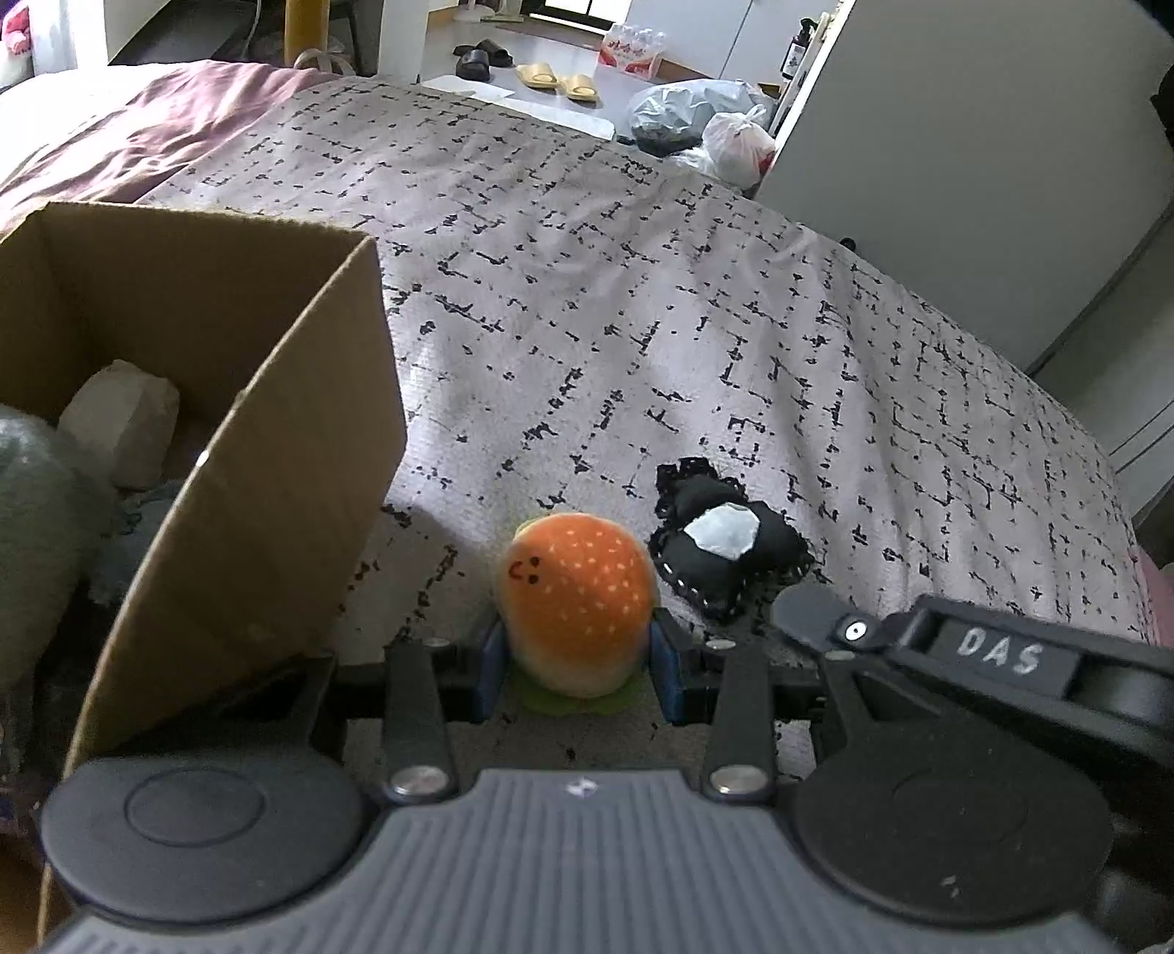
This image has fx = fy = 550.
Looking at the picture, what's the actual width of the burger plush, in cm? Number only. 3.8
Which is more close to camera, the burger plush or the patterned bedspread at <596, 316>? burger plush
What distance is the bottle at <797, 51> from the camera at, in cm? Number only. 98.5
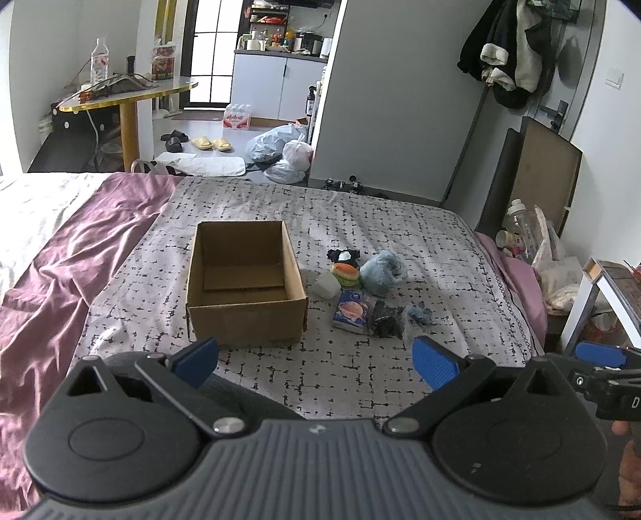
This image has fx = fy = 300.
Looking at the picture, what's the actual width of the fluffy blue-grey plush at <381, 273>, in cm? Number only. 6.4
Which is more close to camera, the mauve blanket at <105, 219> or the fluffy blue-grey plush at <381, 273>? fluffy blue-grey plush
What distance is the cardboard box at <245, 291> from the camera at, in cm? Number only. 47.9
